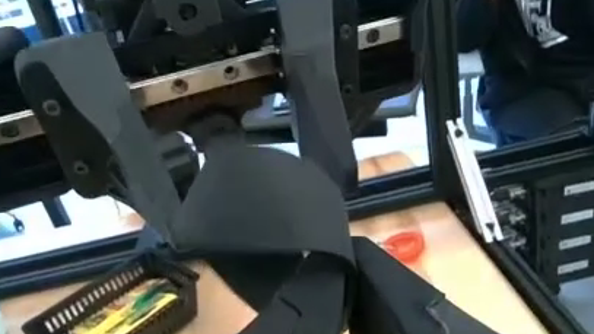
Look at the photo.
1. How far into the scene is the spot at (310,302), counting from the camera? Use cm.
7.2
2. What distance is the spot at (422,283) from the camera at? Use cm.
7.9
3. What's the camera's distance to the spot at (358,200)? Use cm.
64.2
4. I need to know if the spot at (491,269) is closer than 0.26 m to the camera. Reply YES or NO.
NO.
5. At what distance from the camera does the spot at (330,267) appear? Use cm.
8.7
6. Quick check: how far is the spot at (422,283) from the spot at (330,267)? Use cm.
1.7
